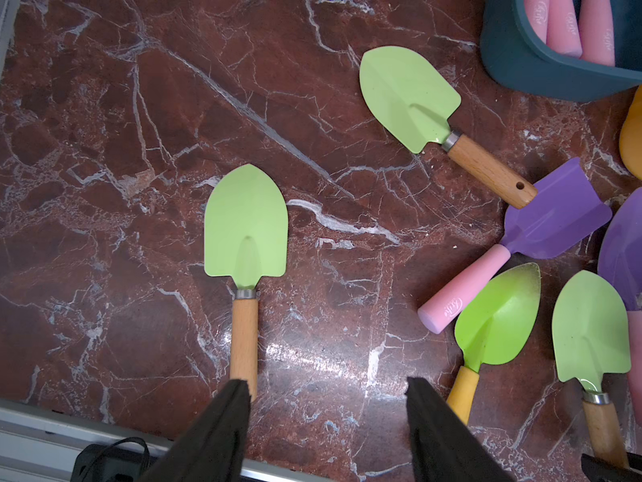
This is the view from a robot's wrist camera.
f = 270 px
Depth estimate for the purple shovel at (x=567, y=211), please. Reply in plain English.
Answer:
The range from the camera to the purple shovel at (x=567, y=211) is 26.2 cm.
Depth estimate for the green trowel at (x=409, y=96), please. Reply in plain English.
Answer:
The range from the camera to the green trowel at (x=409, y=96) is 25.6 cm.
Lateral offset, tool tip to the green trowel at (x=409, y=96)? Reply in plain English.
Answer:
Measured left/right from the fingertips, the green trowel at (x=409, y=96) sits 7.9 cm right.
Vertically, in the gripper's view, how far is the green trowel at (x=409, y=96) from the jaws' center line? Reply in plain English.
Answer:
In the wrist camera image, the vertical offset of the green trowel at (x=409, y=96) from the gripper's pointing line is 8.6 cm up.
